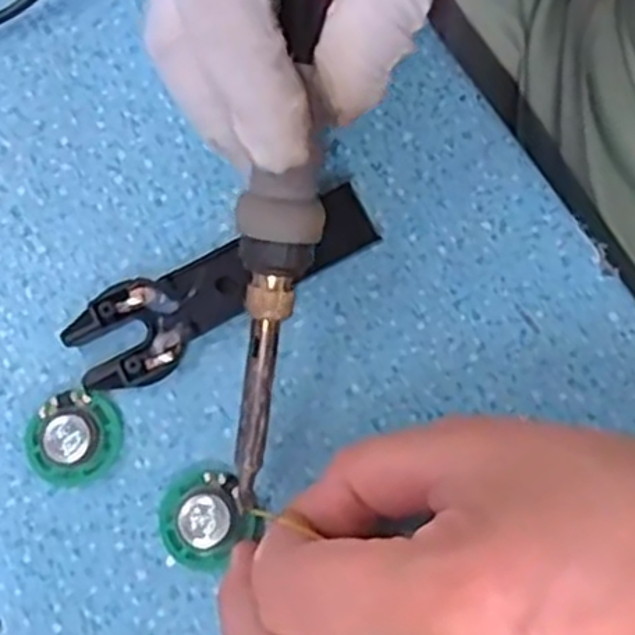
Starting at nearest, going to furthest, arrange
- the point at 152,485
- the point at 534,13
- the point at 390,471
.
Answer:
the point at 390,471
the point at 152,485
the point at 534,13

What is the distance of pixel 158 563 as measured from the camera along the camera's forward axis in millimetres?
259

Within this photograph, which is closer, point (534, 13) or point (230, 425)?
point (230, 425)

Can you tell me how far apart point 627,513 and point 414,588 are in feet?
0.168

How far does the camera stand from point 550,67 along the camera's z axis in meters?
0.353

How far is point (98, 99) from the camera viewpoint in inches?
10.89

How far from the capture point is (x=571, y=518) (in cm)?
19.9

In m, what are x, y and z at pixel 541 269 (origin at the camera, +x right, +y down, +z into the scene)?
(0.067, -0.015, 0.267)

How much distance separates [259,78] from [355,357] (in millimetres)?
93

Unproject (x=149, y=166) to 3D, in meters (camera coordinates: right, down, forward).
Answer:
(-0.051, -0.047, 0.273)

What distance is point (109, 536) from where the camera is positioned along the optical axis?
0.260 metres

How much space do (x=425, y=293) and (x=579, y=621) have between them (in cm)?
10.4

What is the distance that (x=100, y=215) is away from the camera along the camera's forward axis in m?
0.272

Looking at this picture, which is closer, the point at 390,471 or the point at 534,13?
the point at 390,471

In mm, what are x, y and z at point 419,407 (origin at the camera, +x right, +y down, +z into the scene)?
(30, 25, 264)

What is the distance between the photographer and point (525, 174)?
0.271 meters

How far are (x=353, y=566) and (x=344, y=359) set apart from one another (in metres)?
0.078

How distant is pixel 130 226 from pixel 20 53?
0.068 m

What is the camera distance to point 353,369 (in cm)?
26.5

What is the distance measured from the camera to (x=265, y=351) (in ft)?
0.792

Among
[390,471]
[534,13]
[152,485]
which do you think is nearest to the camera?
[390,471]

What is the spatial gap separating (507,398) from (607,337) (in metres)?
0.035

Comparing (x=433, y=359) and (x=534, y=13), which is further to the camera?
(x=534, y=13)
